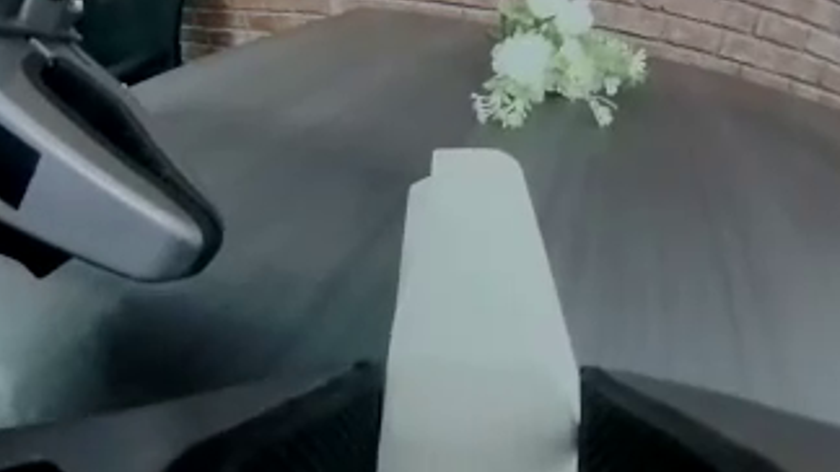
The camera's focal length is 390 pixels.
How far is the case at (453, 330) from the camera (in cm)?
12.1
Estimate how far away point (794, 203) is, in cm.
26.8
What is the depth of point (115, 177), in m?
0.084
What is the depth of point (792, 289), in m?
0.189
